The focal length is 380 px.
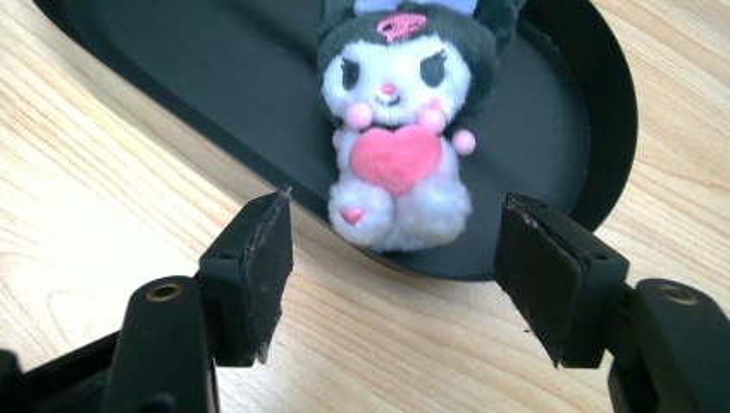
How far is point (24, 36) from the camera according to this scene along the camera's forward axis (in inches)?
7.07

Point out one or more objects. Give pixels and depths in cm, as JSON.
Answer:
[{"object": "black oval tray", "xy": [173, 95], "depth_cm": 17.9}, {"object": "plush toy", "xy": [396, 129], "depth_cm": 14.1}]

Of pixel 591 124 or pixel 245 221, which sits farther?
pixel 591 124

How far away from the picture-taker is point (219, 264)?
69 mm

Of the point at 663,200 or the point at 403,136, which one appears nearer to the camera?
the point at 403,136

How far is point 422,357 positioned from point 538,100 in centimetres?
13.9

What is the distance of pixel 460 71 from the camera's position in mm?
146

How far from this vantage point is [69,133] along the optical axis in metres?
0.173

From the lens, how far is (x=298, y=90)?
0.184 meters

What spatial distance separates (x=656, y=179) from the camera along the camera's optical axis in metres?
0.192

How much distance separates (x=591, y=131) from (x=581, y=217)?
0.050 meters

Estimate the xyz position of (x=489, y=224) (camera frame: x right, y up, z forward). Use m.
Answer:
(0.060, -0.009, 0.178)

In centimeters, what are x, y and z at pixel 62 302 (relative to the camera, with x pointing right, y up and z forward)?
(-12.9, -4.1, 15.9)

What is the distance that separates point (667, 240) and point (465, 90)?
0.438 feet

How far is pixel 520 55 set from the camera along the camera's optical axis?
196 millimetres

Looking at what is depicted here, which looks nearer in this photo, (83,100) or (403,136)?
(403,136)

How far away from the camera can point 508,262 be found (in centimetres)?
9.8

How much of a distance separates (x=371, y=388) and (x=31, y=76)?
214mm
